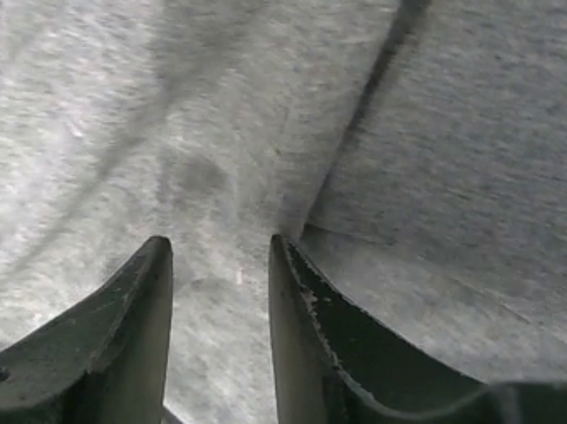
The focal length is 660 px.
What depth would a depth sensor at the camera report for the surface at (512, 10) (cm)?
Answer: 11
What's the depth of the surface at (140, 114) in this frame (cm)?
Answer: 15
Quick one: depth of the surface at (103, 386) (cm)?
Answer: 7
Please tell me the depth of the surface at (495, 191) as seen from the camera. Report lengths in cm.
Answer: 13
